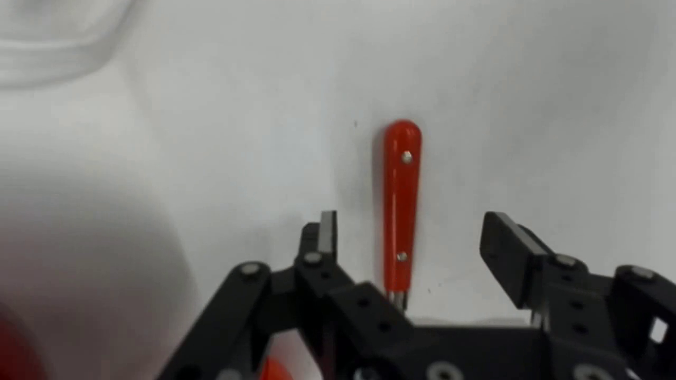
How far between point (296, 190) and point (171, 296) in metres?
0.080

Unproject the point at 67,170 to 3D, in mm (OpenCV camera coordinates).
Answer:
(-116, -9, 166)

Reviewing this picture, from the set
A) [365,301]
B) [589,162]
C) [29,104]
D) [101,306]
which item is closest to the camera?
[365,301]

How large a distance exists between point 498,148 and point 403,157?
0.055 metres

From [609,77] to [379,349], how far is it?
19.6cm

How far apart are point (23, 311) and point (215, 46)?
5.89 inches

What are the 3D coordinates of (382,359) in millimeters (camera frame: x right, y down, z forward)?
(9, 34, 79)

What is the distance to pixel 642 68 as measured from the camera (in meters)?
0.199

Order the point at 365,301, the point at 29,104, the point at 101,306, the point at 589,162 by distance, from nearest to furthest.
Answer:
the point at 365,301 → the point at 29,104 → the point at 101,306 → the point at 589,162

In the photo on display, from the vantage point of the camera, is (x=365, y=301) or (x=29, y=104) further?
(x=29, y=104)

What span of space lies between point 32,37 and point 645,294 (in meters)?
0.223

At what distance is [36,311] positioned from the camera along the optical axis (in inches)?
7.07

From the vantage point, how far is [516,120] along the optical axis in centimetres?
19.4

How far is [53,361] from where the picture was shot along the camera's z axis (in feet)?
0.613

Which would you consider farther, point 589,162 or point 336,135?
point 589,162

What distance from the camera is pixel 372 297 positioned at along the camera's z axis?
0.097 metres

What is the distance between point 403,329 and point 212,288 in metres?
0.130

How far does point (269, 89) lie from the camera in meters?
0.170

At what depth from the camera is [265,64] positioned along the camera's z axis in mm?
168

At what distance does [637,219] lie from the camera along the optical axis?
22.0cm

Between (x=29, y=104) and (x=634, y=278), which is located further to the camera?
(x=29, y=104)

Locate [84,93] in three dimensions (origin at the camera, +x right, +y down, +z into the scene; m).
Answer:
(-0.104, -0.040, 0.160)

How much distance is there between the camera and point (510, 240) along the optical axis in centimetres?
14.5
